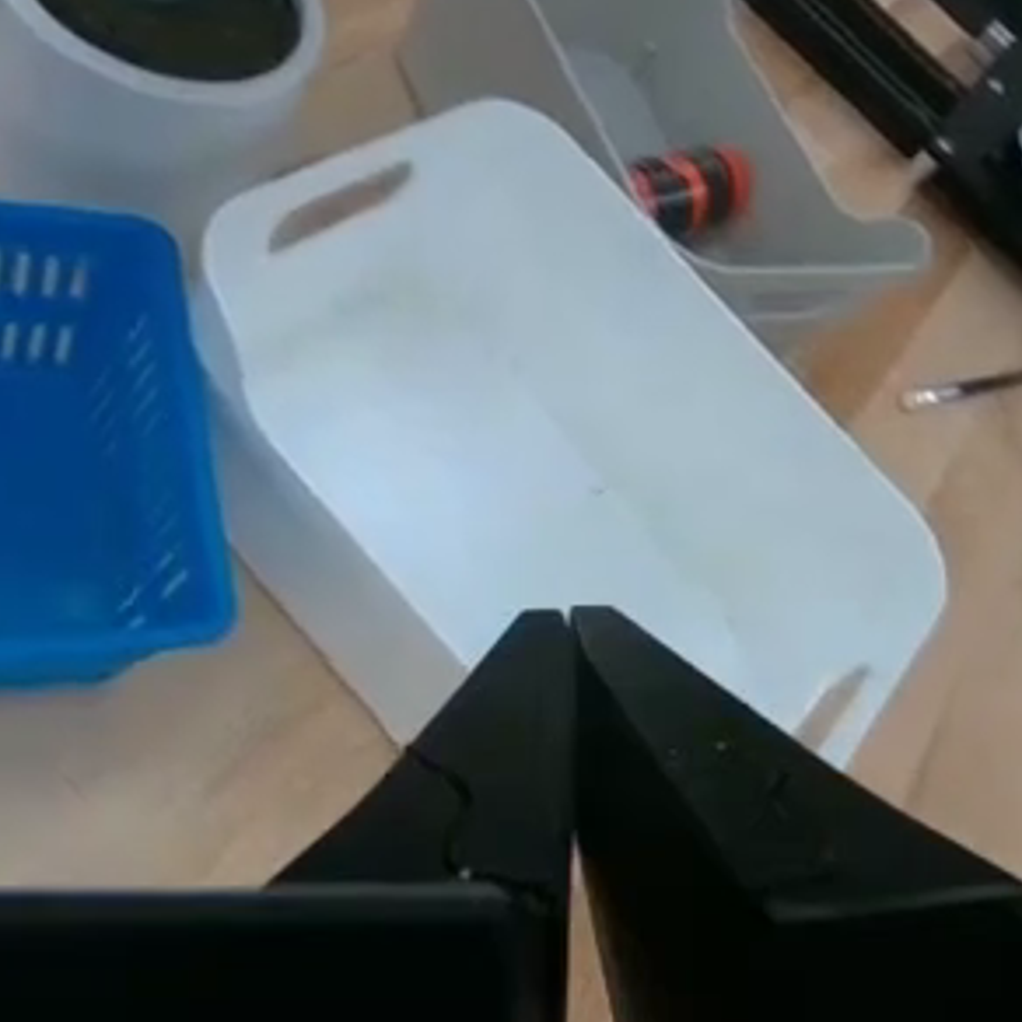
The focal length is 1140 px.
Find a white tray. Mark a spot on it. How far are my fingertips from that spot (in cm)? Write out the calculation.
Where the fingertips would meet: at (581, 660), depth ≈ 11.0 cm
White tray: at (526, 439), depth ≈ 37.9 cm
Ahead = object depth - fingertip depth = 37.9 - 11.0 = 26.9 cm
Right of the fingertips ≈ 0.7 cm
Down from the fingertips ≈ -2.7 cm
Straight-line distance = √(ahead² + right² + down²) = √(26.9² + 0.7² + (-2.7)²) = 27.0 cm
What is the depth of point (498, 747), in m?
0.075
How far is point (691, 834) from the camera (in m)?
0.067
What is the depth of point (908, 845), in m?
0.062
